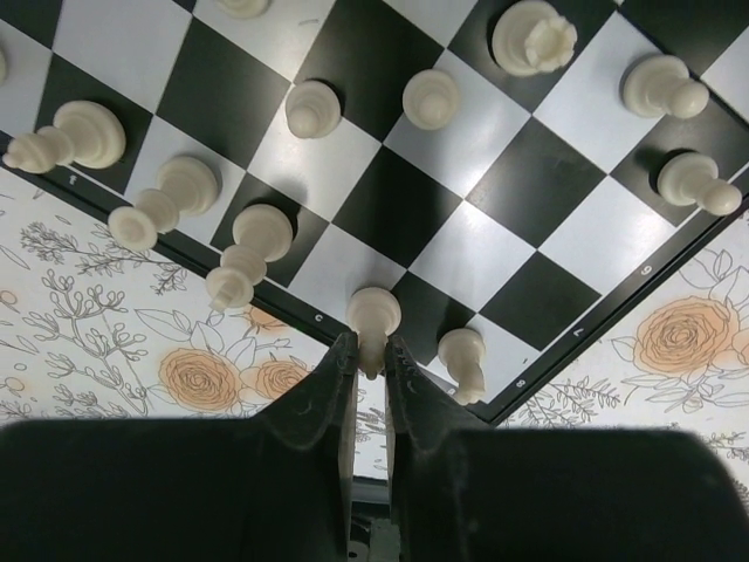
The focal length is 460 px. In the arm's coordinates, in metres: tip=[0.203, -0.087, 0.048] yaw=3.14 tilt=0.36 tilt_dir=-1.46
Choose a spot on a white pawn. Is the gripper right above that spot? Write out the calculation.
White pawn: at (687, 180)
Going straight down, the gripper lands at: (370, 344)
Gap right in the picture ≈ 0.092 m
Gap up in the picture ≈ 0.053 m
Picture right, in the arm's axes = (cos(yaw), sin(yaw)) = (cos(3.14), sin(3.14)) = (-1.000, 0.002)
Picture up, in the arm's axes = (-sin(yaw), cos(yaw)) = (-0.002, -1.000)
Move = gap right × picture right + gap up × picture up = 0.092 × (-1.000, 0.002) + 0.053 × (-0.002, -1.000) = (-0.092, -0.053) m
Goal = tip + move = (0.203, -0.087) + (-0.092, -0.053) = (0.111, -0.140) m
Length of the move = √((-0.092)² + (-0.053)²) = 0.106 m
Lined up (within 0.02 m)? 0.106 ≥ 0.02, so no
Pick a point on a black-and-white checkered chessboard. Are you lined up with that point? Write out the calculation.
Black-and-white checkered chessboard: at (516, 223)
Going straight down, the gripper lands at: (370, 344)
Gap right in the picture ≈ 0.047 m
Gap up in the picture ≈ 0.035 m
Picture right, in the arm's axes = (cos(yaw), sin(yaw)) = (cos(3.14), sin(3.14)) = (-1.000, 0.002)
Picture up, in the arm's axes = (-sin(yaw), cos(yaw)) = (-0.002, -1.000)
Move = gap right × picture right + gap up × picture up = 0.047 × (-1.000, 0.002) + 0.035 × (-0.002, -1.000) = (-0.047, -0.035) m
Goal = tip + move = (0.203, -0.087) + (-0.047, -0.035) = (0.156, -0.122) m
Length of the move = √((-0.047)² + (-0.035)²) = 0.059 m
Lined up (within 0.02 m)? 0.059 ≥ 0.02, so no
